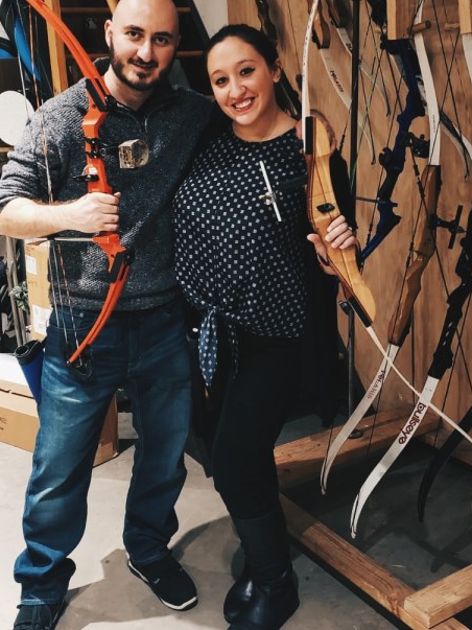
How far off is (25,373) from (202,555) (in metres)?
0.74

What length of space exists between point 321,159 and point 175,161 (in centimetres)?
38

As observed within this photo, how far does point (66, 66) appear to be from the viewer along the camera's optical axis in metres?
3.33

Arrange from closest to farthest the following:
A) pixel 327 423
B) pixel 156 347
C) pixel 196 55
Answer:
1. pixel 156 347
2. pixel 327 423
3. pixel 196 55

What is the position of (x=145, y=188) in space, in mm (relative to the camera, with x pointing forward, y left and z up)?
(1750, 206, 289)

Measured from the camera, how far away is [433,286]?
2832mm

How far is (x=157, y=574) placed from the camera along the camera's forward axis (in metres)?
2.11

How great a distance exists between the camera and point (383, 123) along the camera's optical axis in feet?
9.18

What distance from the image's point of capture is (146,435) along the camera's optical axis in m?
2.03

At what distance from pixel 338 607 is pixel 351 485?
26.0 inches

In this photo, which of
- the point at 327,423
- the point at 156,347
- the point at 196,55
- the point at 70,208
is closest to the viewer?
the point at 70,208

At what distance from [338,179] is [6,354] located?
2.30 metres

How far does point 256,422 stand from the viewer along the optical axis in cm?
180

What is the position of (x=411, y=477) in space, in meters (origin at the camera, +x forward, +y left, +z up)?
(2.74, -0.60, -0.56)

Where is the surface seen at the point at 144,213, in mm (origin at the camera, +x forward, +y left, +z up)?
(1760, 210, 232)

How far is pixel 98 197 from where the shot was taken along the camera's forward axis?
1532 millimetres

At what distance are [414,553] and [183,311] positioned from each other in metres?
1.04

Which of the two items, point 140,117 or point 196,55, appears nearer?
point 140,117

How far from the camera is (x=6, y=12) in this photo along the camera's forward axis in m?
3.07

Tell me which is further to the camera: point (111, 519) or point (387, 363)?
point (111, 519)

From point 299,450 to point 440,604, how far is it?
824 millimetres

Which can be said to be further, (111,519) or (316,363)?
(111,519)

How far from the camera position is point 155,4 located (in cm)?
161
